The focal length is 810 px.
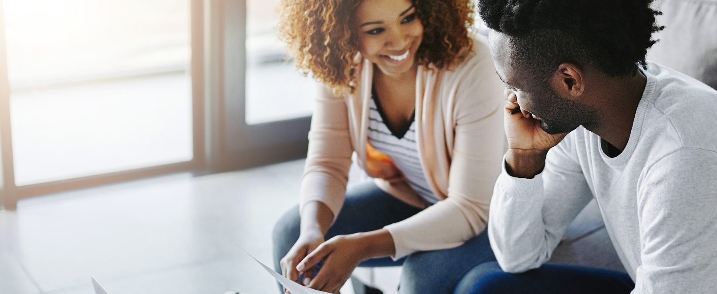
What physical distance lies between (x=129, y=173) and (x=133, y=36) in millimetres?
653

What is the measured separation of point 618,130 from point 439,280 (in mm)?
497

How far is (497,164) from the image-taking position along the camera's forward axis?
1.55 meters

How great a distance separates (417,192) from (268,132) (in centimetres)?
143

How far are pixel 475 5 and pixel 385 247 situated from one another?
1.62ft

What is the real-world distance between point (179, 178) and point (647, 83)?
7.13 ft

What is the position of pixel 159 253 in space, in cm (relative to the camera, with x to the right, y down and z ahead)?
(-58, 31, 238)

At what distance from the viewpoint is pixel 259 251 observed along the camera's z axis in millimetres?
2415

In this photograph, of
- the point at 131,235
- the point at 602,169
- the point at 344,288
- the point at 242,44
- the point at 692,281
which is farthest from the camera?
the point at 242,44

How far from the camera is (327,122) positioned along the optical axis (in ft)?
5.67

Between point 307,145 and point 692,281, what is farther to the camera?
point 307,145

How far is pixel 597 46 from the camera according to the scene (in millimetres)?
1008

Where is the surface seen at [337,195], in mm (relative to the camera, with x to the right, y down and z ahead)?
(-44, 100, 1685)

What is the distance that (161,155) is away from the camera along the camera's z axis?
3084 millimetres

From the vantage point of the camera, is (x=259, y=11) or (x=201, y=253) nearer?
(x=201, y=253)

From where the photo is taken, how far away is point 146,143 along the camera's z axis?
10.3 feet

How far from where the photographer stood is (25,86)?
140 inches

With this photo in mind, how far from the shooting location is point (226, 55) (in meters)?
2.94

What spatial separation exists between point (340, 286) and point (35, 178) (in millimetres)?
1804

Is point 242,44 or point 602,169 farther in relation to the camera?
point 242,44

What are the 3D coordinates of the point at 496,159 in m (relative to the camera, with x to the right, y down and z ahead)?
(0.26, 0.02, 1.55)

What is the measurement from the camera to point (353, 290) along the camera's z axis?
204cm

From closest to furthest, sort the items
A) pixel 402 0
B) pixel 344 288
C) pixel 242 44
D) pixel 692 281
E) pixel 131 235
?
pixel 692 281
pixel 402 0
pixel 344 288
pixel 131 235
pixel 242 44
